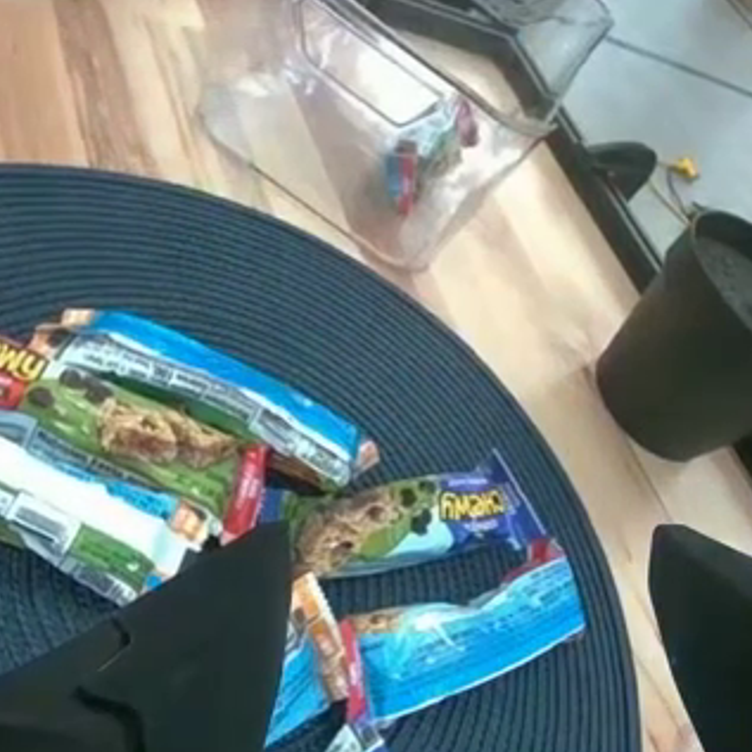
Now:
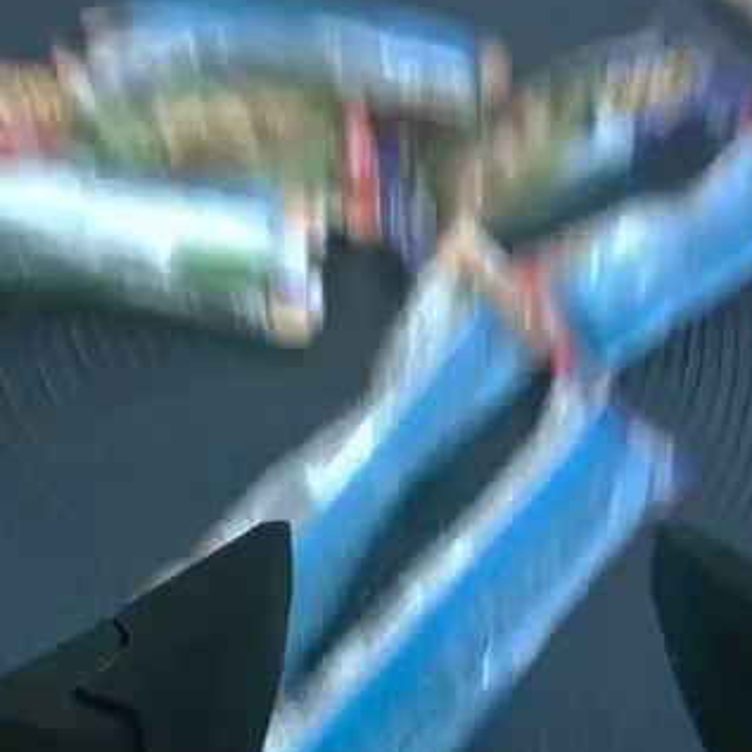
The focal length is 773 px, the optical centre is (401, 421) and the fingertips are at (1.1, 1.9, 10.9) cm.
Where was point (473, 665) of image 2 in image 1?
out of view
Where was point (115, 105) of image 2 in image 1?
[74, 384]
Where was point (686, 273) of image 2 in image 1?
[463, 664]
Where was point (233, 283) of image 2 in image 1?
[116, 570]
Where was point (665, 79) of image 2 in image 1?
[481, 510]
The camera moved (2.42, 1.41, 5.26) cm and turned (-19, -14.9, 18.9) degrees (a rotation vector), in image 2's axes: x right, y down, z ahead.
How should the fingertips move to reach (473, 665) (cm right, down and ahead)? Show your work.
Same point in image 1: out of view, so can't triangulate
Estimated depth ≈ 16.5 cm
Right of the camera = (x − centre x) × depth / focal length = (473 − 401) × 16.5 / 773 = 1.5 cm
Down from the camera = (y − centre y) × depth / focal length = (665 − 421) × 16.5 / 773 = 5.2 cm
Offset = (right, down, depth) − fingertips = (1.5, 5.2, 16.5) − (1.1, 1.9, 10.9) = (0.4, 3.3, 5.6) cm
Would closing now pinch that exact spot? no
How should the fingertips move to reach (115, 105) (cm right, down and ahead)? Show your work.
Same point in image 1: (74, 384)
Lens distortion: small
With the camera's turn undone = (74, 384) rotated by (19, 14.9, -18.9) degrees = (244, 206)
Parallax in x = 244 − 115 = 129 px
Pixels from centre = 244 − 401 = -157 px
Depth = (focal length × move right − pixels from centre × move ahead) / parallax = (773 × 2.42 − (-157) × 5.26) / 129 = (1870.66 − (-825.82)) / 129 = 2696.48 / 129 = 20.9 cm
Right of the camera = (x − centre x) × depth / focal length = (115 − 401) × 20.9 / 773 = -7.7 cm
Down from the camera = (y − centre y) × depth / focal length = (105 − 421) × 20.9 / 773 = -8.5 cm
Offset = (right, down, depth) − fingertips = (-7.7, -8.5, 20.9) − (1.1, 1.9, 10.9) = (-8.8, -10.4, 10.0) cm
Would closing now pinch that exact spot? no
